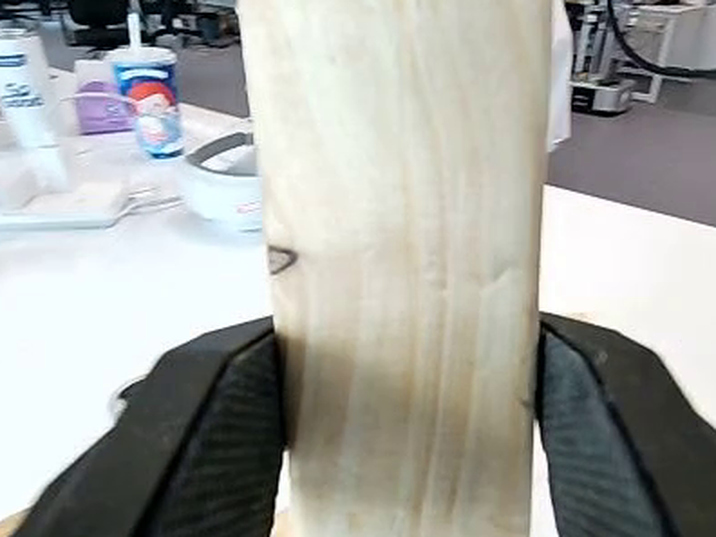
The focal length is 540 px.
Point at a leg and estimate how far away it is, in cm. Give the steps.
Pixel: (404, 216)
Opposite edges: (268, 253), (539, 253)
Apparent size = 539 − 268 = 271 px
True size ≈ 4.1 cm
Depth = focal length × true size ÷ apparent size = 540 × 4.1 ÷ 271 = 8.2 cm
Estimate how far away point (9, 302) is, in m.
0.53
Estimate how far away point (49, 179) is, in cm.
67.5
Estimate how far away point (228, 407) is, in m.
0.07
